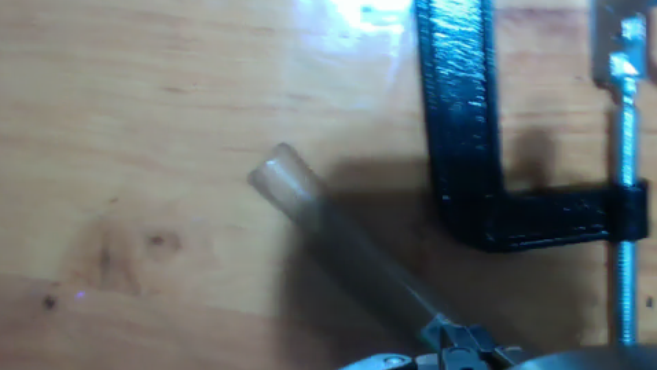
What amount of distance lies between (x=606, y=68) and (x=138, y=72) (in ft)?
0.963

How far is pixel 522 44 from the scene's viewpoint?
394 mm

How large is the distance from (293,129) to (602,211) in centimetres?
21.0

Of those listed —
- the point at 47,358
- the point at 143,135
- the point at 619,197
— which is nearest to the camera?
the point at 619,197

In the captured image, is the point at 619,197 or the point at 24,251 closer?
the point at 619,197

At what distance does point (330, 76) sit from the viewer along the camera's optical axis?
406 mm

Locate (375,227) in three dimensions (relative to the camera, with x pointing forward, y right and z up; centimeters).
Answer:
(42.5, 3.3, -2.9)

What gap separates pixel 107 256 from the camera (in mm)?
438

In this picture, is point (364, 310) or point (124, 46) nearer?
point (124, 46)

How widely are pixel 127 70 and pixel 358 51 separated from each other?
0.493ft

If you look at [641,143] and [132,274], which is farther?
[132,274]

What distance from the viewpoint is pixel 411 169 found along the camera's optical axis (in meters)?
0.415

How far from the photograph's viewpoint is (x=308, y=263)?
0.432m

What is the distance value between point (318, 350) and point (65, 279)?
0.601 feet

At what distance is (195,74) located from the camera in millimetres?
410

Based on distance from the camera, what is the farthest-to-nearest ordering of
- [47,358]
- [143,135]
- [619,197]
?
[47,358] > [143,135] > [619,197]

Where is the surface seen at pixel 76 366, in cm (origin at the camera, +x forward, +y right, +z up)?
(45.5, -18.1, -13.0)

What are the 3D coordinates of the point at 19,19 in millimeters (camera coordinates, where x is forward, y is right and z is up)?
(409, -196, 105)

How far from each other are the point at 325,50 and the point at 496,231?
0.539 ft

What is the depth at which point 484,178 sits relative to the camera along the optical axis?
40.2 centimetres

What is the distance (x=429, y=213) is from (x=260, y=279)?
0.415ft

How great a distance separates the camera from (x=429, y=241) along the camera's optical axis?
0.425 meters

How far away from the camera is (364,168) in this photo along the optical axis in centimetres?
41.7
